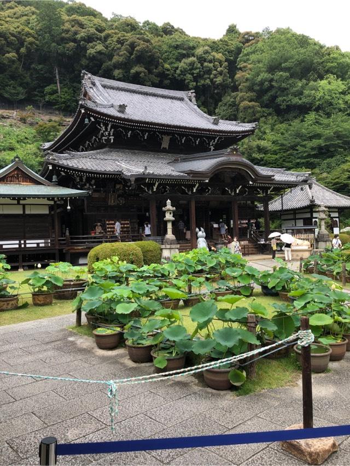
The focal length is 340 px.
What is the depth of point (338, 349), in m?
4.660
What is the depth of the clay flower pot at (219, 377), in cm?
383.8
